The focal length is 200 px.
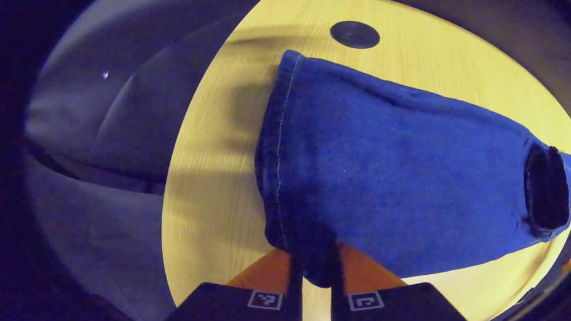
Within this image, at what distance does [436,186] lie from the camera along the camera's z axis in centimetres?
11.9

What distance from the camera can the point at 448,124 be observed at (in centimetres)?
12.6

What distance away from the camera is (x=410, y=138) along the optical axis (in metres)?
0.129

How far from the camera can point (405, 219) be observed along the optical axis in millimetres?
117

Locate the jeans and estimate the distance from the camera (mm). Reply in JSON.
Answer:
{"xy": [403, 176], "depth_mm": 125}

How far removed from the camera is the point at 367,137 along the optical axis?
133mm

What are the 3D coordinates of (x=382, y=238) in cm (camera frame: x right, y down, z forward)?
(6.5, 6.4, 11.6)

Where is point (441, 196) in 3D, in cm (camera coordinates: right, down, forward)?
(11.9, 3.4, 11.6)

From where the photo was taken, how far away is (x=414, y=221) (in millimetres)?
115

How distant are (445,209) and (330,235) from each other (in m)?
0.094

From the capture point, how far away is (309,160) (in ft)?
0.445

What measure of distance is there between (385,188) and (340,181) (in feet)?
0.110

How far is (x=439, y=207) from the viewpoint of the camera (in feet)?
0.372

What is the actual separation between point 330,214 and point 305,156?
1.92 inches

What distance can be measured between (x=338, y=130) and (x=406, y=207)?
0.082 meters
